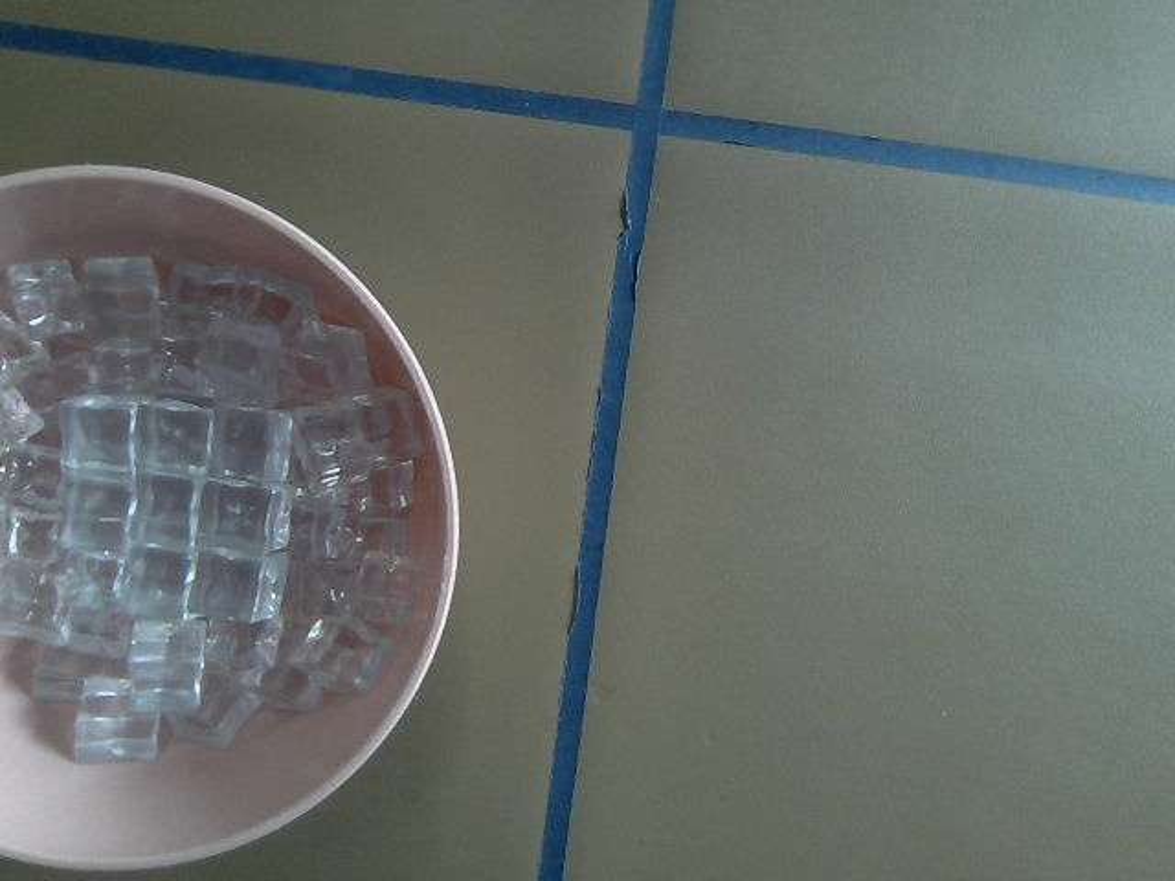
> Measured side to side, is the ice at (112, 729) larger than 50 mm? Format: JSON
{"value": false}
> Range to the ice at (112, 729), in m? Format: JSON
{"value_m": 0.284}
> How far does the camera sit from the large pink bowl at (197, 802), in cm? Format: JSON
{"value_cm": 27.0}
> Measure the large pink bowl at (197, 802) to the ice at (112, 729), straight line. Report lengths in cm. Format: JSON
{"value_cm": 4.2}
